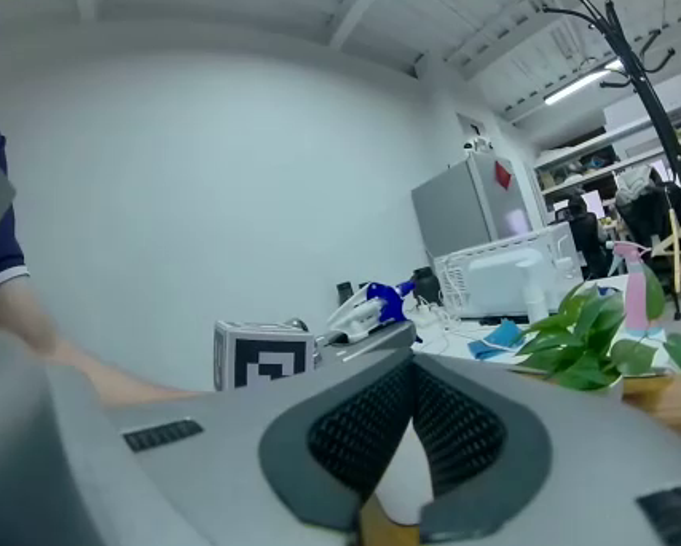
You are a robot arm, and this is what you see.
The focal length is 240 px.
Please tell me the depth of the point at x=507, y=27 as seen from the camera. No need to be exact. Around 109 centimeters
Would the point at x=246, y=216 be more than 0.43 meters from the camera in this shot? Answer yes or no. Yes
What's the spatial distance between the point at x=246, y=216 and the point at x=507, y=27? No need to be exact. Around 256 centimeters
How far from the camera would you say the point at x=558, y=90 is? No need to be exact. Around 136 centimeters
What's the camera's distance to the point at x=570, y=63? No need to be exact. Around 124 centimeters
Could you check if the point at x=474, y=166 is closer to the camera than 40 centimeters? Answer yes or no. No
